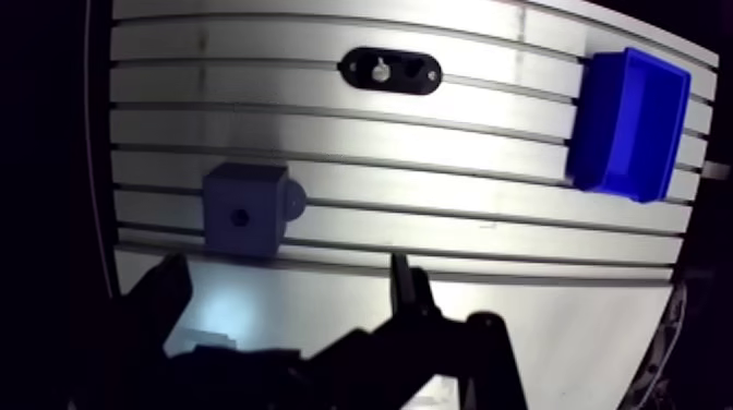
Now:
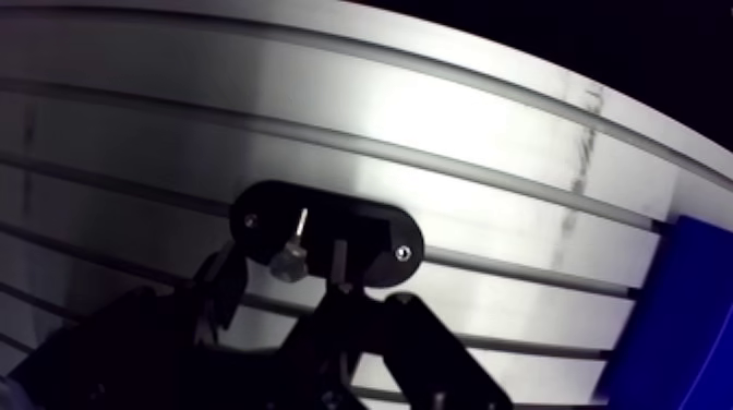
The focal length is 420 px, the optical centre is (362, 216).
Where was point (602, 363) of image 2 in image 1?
[566, 149]
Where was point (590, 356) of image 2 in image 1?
[557, 142]
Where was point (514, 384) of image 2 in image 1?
[510, 160]
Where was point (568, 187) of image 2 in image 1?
[515, 38]
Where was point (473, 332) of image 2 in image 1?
[477, 121]
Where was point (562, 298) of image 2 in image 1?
[526, 102]
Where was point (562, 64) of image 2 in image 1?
out of view
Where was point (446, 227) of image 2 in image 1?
[452, 63]
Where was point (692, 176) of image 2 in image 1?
[598, 30]
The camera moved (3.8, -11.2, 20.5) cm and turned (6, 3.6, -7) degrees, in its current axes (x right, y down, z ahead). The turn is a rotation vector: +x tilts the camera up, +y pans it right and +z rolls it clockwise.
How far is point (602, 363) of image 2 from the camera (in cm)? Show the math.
In image 1: (566, 149)
Lens distortion: too large to triangulate
Estimated depth ≈ 25.9 cm
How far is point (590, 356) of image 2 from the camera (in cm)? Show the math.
In image 1: (557, 142)
Lens distortion: too large to triangulate
Estimated depth ≈ 26.1 cm
